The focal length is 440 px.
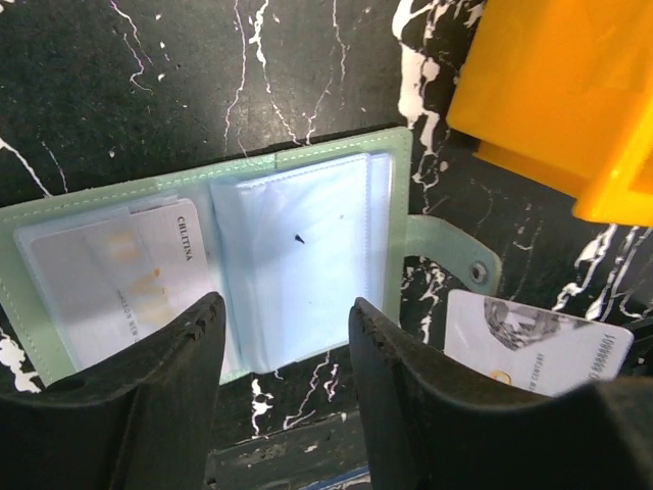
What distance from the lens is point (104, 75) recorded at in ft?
0.42

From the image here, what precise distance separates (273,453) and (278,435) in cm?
1.6

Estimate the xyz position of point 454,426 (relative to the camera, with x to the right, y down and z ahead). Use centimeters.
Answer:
(1.5, 2.1, 5.2)

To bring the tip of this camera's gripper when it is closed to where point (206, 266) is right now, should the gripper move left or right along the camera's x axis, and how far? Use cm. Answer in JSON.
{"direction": "left", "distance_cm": 3.1}

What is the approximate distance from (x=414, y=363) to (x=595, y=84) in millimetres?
98

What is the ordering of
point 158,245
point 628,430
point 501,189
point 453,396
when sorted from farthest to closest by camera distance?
point 501,189 > point 158,245 > point 453,396 > point 628,430

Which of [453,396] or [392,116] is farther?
[392,116]

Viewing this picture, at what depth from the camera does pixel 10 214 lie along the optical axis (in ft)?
0.42

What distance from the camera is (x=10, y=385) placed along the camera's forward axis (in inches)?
6.33

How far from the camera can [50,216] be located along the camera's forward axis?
0.14 metres

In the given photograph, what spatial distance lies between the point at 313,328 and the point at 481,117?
110 millimetres

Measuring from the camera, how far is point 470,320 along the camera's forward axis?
0.16 metres

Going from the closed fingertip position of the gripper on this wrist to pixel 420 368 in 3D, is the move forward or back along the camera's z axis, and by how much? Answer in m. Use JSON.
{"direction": "back", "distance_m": 0.063}

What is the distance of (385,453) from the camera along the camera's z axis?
0.09 meters

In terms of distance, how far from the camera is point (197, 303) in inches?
5.09

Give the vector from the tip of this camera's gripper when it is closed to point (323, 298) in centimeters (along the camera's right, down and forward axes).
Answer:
(1.3, 0.4, 4.6)

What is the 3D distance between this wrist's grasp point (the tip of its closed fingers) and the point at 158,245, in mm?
50

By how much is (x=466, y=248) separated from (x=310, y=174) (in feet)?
0.25

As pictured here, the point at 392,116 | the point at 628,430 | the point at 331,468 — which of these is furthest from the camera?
the point at 331,468

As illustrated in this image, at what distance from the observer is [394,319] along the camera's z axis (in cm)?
22.9

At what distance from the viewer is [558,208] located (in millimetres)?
248

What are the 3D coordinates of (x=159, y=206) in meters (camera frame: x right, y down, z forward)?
(-0.058, -0.013, 0.149)

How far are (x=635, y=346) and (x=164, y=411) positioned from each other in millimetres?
404

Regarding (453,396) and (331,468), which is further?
(331,468)

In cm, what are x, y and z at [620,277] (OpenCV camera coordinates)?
(19.9, 2.2, 31.2)

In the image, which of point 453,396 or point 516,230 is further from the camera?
point 516,230

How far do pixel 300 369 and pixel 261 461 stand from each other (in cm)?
7.1
